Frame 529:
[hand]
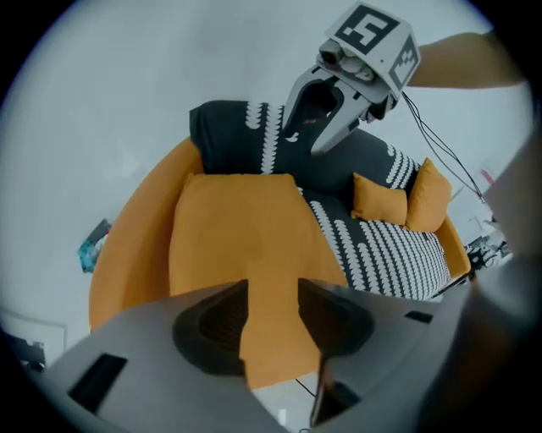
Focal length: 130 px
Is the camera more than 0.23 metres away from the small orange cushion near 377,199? yes
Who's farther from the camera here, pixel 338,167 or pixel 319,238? pixel 338,167
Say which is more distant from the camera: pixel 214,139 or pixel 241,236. pixel 214,139
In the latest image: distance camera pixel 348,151 ~0.410 metres
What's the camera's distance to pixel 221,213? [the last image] ~0.238 metres
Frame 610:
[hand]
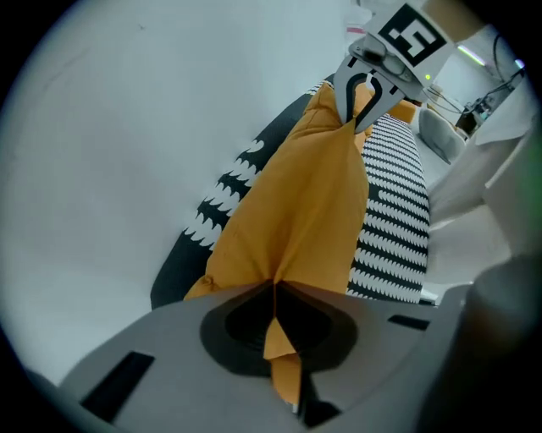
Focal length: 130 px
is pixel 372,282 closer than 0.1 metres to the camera no
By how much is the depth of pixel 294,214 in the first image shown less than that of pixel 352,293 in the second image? 0.046 metres
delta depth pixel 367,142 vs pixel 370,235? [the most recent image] ~0.195 metres
